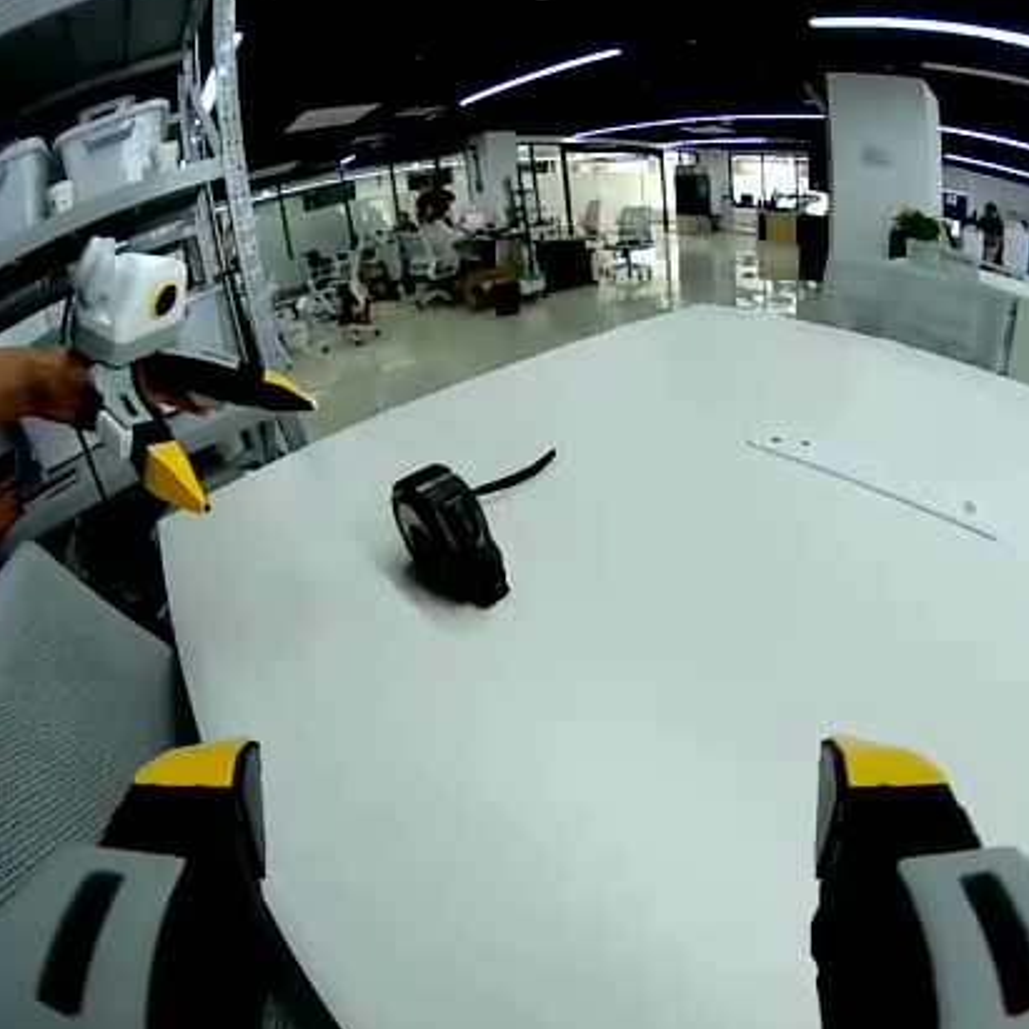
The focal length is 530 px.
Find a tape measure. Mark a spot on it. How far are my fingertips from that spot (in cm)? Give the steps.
Where the fingertips would meet: at (561, 739), depth ~ 12.5 cm
Tape measure: at (451, 534), depth ~ 36.2 cm
Ahead = object depth - fingertip depth = 36.2 - 12.5 = 23.7 cm
Right of the fingertips ~ -6.9 cm
Down from the fingertips ~ -3.6 cm
Straight-line distance = sqrt(ahead**2 + right**2 + down**2) = sqrt(23.7**2 + (-6.9)**2 + (-3.6)**2) = 24.9 cm
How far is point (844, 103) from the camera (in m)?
3.50
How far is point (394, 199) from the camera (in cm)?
536.7
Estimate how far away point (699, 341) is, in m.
0.89
